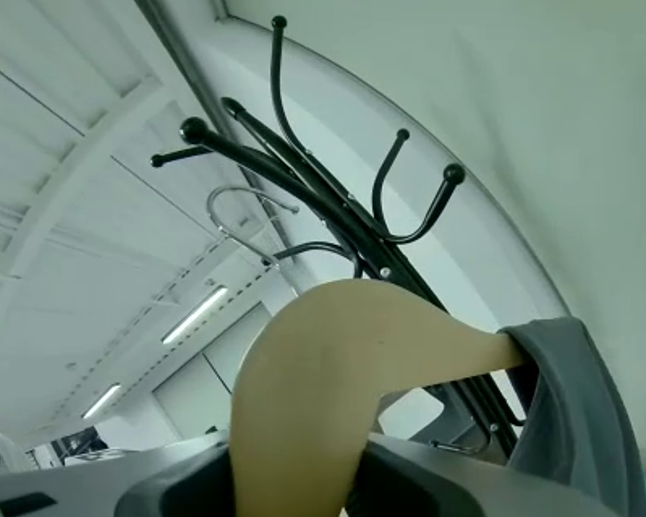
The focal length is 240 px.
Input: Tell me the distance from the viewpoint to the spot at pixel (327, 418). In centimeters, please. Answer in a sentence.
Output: The spot at pixel (327, 418) has a depth from the camera of 7.7 centimeters.
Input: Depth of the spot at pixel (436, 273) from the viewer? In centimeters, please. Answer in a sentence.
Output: The spot at pixel (436, 273) lies at roughly 59.5 centimeters from the camera.
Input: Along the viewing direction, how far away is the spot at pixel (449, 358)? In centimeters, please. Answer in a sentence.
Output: In camera coordinates, the spot at pixel (449, 358) has a depth of 9.8 centimeters.
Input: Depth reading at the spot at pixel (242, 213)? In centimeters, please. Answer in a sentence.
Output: The spot at pixel (242, 213) lies at roughly 266.7 centimeters from the camera.
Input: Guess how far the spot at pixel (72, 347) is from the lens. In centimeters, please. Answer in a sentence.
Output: From the lens, the spot at pixel (72, 347) is about 185.2 centimeters away.
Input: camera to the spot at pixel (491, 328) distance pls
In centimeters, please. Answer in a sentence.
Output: The spot at pixel (491, 328) appears at a camera distance of 50.0 centimeters.
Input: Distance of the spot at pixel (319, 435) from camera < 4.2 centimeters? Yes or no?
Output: No
